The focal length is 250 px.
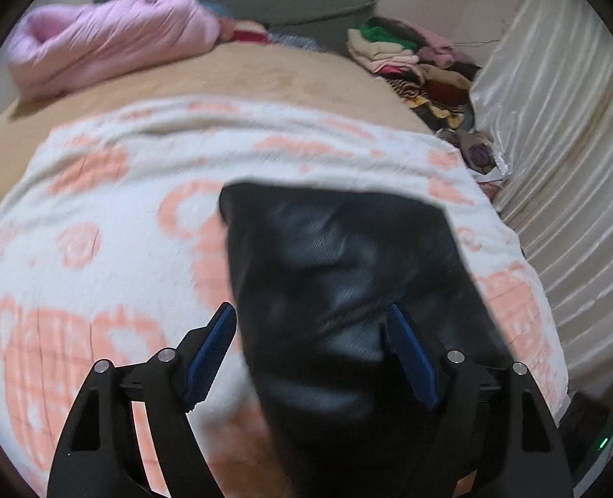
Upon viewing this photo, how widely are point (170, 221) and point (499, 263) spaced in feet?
1.761

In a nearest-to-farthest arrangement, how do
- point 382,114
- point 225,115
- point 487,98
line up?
1. point 225,115
2. point 382,114
3. point 487,98

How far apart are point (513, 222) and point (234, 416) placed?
1.776 meters

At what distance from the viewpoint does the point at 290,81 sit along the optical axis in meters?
0.626

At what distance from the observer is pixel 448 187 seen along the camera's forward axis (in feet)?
1.526

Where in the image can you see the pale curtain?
(561,159)

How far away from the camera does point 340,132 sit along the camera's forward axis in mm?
451

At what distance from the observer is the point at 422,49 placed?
107.6 cm

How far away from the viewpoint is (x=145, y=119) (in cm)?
29.6

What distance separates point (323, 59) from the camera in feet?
3.401

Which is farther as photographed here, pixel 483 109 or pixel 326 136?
pixel 483 109

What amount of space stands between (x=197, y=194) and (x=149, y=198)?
61mm

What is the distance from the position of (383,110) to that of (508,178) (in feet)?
3.848

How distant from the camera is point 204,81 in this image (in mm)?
492

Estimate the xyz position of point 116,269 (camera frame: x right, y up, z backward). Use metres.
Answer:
(-0.183, -0.020, -0.183)

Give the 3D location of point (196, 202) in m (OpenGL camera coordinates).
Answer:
(-0.127, 0.053, -0.260)

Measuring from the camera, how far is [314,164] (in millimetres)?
360
